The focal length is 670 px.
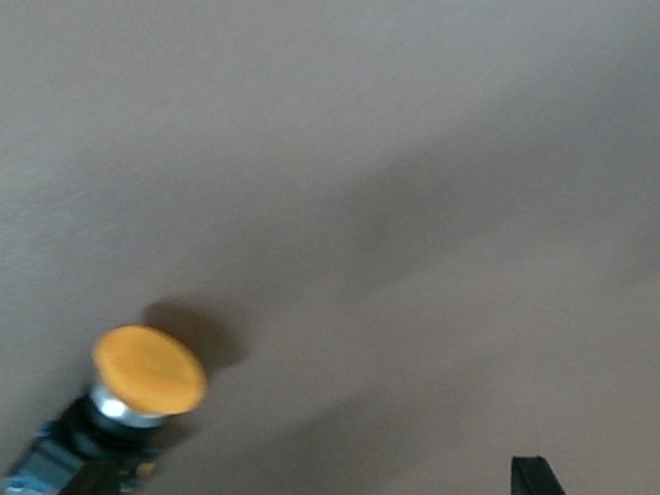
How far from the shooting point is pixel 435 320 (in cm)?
24.7

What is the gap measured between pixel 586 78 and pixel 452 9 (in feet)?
0.17

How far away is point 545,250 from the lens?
239 mm

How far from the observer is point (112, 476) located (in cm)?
14.9

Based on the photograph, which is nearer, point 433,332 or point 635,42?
point 635,42

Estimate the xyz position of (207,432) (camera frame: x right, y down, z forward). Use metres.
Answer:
(-0.047, 0.071, 0.259)

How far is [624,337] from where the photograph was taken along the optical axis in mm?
248

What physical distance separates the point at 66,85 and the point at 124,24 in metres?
0.03

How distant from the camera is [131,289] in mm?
245

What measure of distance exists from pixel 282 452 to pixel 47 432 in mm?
85

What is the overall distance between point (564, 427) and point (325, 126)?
0.15 meters

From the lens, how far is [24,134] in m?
0.23

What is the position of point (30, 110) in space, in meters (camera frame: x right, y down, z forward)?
(-0.102, -0.047, 0.228)

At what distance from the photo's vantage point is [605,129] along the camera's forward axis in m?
0.23

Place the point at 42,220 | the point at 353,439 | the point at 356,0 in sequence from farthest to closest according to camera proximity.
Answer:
the point at 353,439 > the point at 42,220 > the point at 356,0

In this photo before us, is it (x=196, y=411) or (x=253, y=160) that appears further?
(x=196, y=411)

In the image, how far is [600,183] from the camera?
23.2 centimetres

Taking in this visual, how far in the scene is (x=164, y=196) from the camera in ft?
0.77

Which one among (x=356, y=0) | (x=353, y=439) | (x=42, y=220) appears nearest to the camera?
(x=356, y=0)

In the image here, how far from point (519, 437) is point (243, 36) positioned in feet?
0.60

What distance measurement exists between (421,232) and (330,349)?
0.06m

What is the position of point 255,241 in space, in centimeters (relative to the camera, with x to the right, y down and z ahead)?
(-2.6, -0.2, 23.9)
